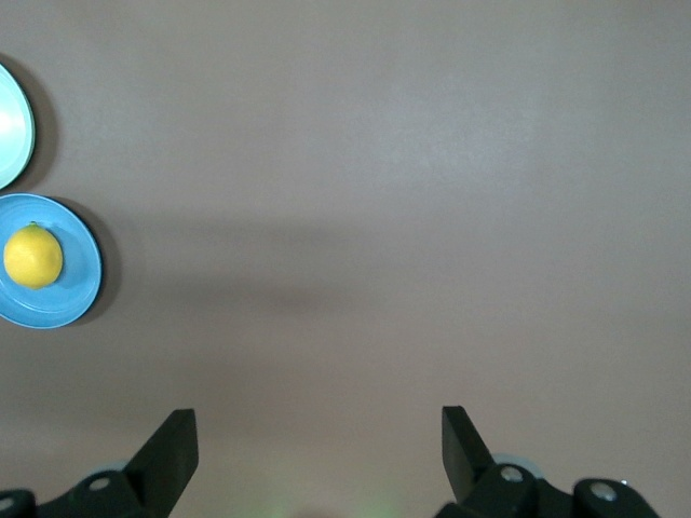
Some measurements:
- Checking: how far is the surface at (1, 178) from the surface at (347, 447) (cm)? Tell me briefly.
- The distance of the surface at (1, 178) from the surface at (347, 447) is about 63.9 cm.
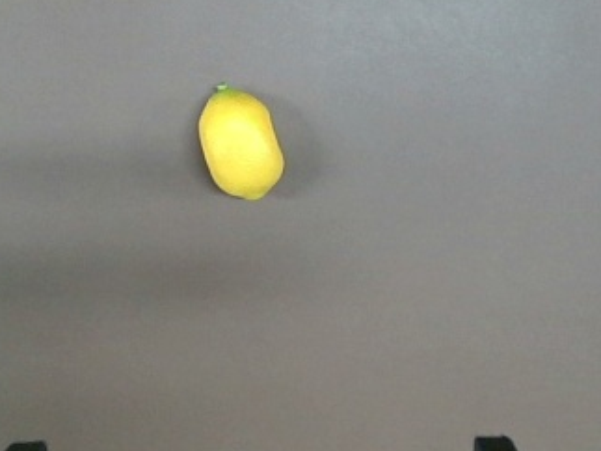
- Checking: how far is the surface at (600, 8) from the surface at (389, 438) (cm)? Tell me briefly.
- The distance of the surface at (600, 8) from the surface at (389, 438) is about 40.8 cm.
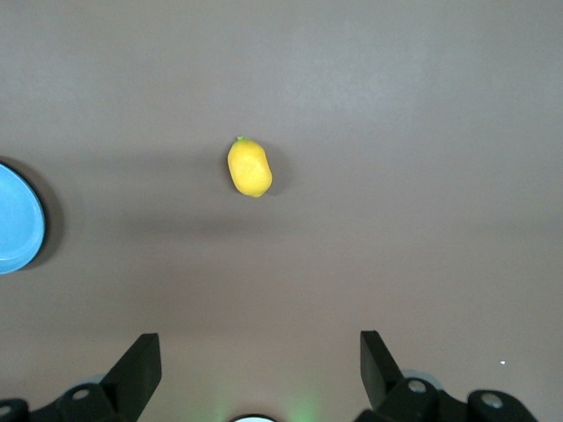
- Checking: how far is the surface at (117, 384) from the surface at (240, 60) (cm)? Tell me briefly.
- The distance of the surface at (117, 384) from the surface at (240, 60) is about 47.4 cm.
